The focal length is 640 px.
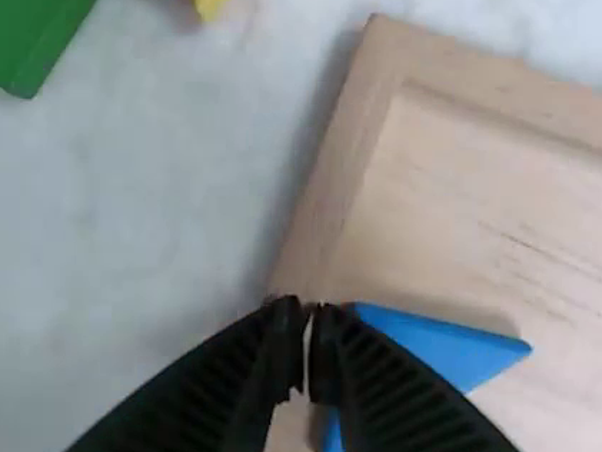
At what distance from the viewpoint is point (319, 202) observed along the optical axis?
12.2 centimetres

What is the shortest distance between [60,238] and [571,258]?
0.101 metres

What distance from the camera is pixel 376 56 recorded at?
11.8cm

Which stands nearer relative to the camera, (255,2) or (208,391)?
(208,391)

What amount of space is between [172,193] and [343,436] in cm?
5.9

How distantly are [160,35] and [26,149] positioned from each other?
3.5 cm

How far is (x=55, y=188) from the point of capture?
0.434 feet

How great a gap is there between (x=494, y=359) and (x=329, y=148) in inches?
1.98

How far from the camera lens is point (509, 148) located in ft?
0.398

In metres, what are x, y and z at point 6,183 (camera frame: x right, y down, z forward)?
(-0.059, -0.009, 0.133)

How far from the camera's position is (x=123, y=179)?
131mm

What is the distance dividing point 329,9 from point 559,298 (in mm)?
72

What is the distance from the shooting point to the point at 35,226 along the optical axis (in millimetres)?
133

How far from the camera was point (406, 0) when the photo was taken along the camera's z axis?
4.86 inches

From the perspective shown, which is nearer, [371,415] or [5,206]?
[371,415]

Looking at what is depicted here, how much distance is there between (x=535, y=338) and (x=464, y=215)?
2.8 cm

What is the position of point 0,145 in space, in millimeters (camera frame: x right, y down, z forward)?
(-60, -16, 133)

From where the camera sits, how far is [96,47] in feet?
0.425

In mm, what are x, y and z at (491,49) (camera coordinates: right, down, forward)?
(37, -34, 123)

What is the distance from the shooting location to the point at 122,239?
13.2 centimetres
